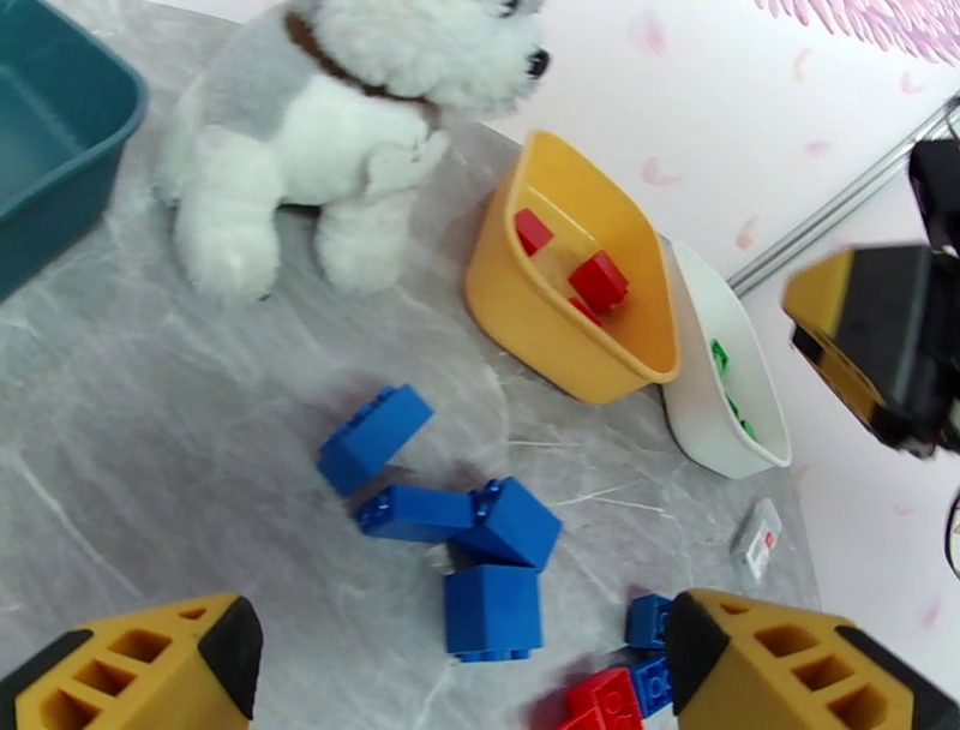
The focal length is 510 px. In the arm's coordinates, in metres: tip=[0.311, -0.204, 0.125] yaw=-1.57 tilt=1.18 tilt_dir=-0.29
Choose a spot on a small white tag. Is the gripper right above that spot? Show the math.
Small white tag: at (760, 544)
Where the gripper would land: (296, 642)
Error right in the image ≈ 0.405 m
Error up in the image ≈ 0.084 m
Image right, in the arm's axes = (cos(yaw), sin(yaw)) = (cos(-1.57), sin(-1.57)) = (0.001, -1.000)
Image up, in the arm's axes = (-sin(yaw), cos(yaw)) = (1.000, 0.001)
Move = error right × image right + error up × image up = 0.405 × (0.001, -1.000) + 0.084 × (1.000, 0.001) = (0.084, -0.405) m
Goal = tip + move = (0.311, -0.204) + (0.084, -0.405) = (0.395, -0.609) m
Length of the move = √(0.084² + (-0.405)²) = 0.414 m
Lined up (within 0.02 m)? 0.414 ≥ 0.02, so no
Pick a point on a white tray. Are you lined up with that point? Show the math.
White tray: at (720, 428)
Where the gripper would land: (296, 642)
Error right in the image ≈ 0.294 m
Error up in the image ≈ 0.165 m
Image right, in the arm's axes = (cos(yaw), sin(yaw)) = (cos(-1.57), sin(-1.57)) = (0.001, -1.000)
Image up, in the arm's axes = (-sin(yaw), cos(yaw)) = (1.000, 0.001)
Move = error right × image right + error up × image up = 0.294 × (0.001, -1.000) + 0.165 × (1.000, 0.001) = (0.165, -0.294) m
Goal = tip + move = (0.311, -0.204) + (0.165, -0.294) = (0.476, -0.498) m
Length of the move = √(0.165² + (-0.294)²) = 0.337 m
Lined up (within 0.02 m)? 0.337 ≥ 0.02, so no
